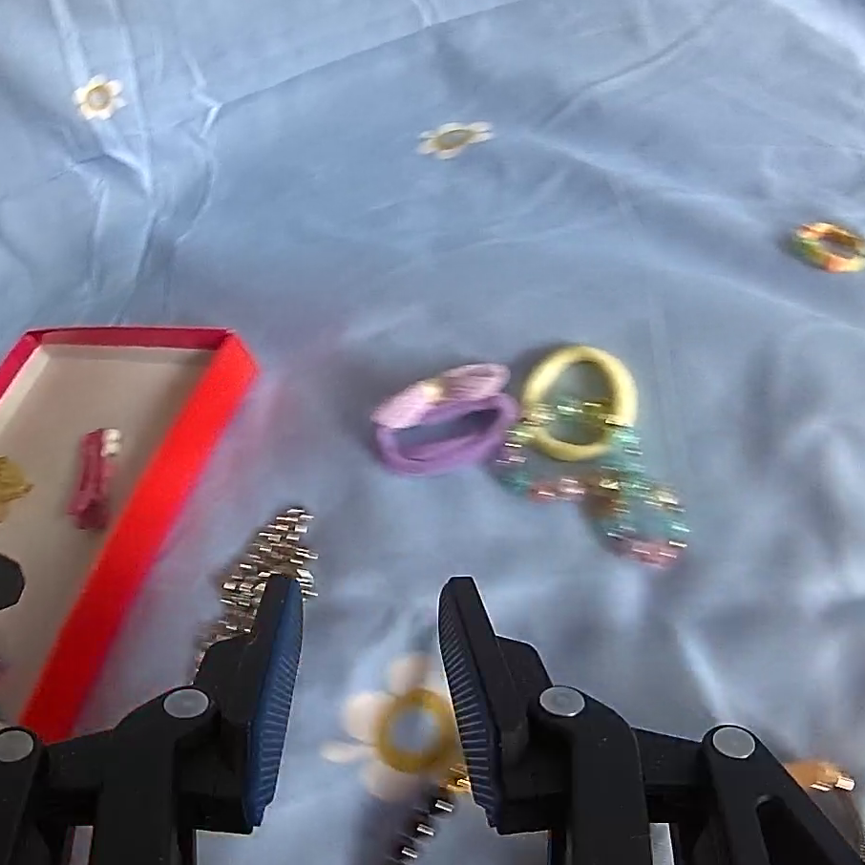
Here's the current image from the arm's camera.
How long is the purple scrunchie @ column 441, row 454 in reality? about 5.0 cm
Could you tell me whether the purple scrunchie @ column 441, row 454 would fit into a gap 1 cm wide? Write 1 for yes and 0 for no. 0
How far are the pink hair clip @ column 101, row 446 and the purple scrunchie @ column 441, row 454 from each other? about 18.4 cm
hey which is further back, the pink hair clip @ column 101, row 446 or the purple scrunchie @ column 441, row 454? the pink hair clip
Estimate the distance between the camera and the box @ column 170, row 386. about 29.8 cm
